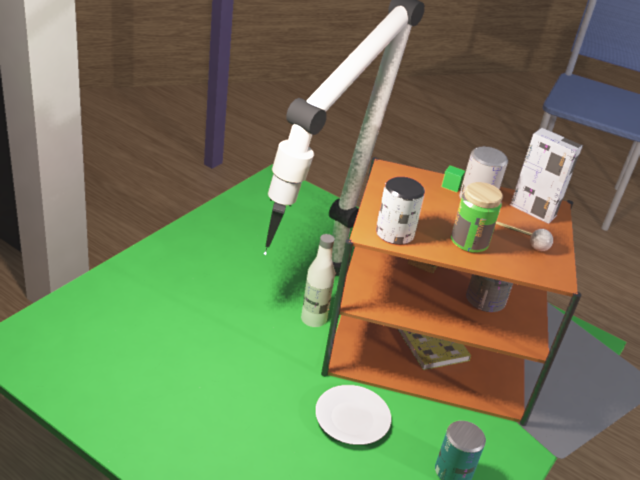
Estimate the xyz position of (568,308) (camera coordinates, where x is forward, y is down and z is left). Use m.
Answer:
(1.485, 0.126, -0.458)

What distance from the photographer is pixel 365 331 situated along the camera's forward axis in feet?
6.000

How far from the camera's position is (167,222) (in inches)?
121.64

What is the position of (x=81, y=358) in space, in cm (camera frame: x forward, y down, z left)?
(166.8, 24.5, 49.3)

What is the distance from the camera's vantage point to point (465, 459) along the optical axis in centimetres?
147.8

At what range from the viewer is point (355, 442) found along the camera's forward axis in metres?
1.563

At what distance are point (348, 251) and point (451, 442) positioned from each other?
398mm

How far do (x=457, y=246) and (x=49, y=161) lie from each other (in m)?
1.297

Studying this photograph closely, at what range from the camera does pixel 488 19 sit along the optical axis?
173.04 inches

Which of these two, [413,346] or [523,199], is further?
[413,346]

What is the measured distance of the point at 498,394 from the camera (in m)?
1.724

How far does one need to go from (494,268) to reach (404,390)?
36.2cm

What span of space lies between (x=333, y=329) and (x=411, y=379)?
0.745 ft

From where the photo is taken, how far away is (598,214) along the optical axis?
3543 millimetres

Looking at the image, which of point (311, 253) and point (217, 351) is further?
point (311, 253)

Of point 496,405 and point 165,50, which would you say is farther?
point 165,50

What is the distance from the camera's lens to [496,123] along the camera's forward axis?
412.2cm
